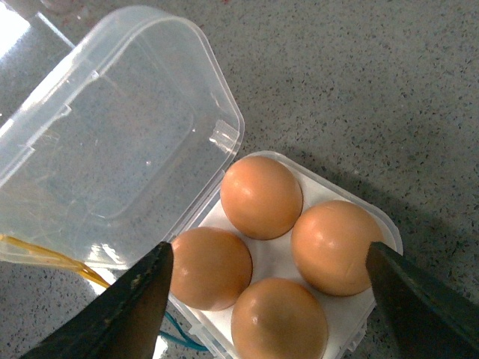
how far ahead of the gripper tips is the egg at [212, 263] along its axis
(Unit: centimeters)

2.6

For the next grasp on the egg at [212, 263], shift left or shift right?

left

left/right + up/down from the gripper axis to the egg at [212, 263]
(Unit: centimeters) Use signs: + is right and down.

[-2.1, 3.2]

